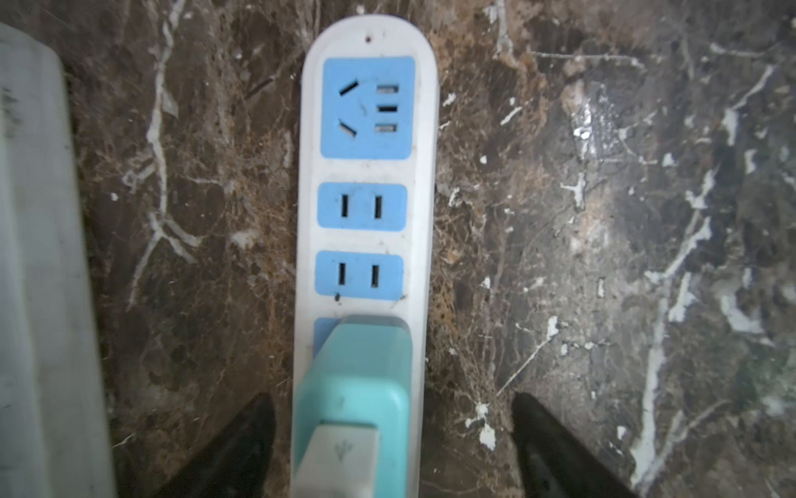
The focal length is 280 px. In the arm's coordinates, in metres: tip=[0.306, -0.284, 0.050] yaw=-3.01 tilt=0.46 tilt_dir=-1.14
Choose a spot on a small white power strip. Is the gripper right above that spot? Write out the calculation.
Small white power strip: pixel (366, 172)
Going straight down, the gripper lands at: (406, 358)
Gap right in the image ≈ -0.011 m
Gap up in the image ≈ 0.075 m
Image right, in the arm's axes = (cos(yaw), sin(yaw)) = (cos(-3.01), sin(-3.01)) = (-0.991, -0.131)
Image up, in the arm's axes = (-sin(yaw), cos(yaw)) = (0.131, -0.991)
Move = gap right * image right + gap up * image up = -0.011 * (-0.991, -0.131) + 0.075 * (0.131, -0.991) = (0.021, -0.073) m
Target = tip + move = (0.306, -0.284) + (0.021, -0.073) = (0.327, -0.357) m
Length of the move = sqrt(0.021^2 + (-0.073)^2) = 0.076 m
Lined up (within 0.02 m)? 0.076 >= 0.02, so no
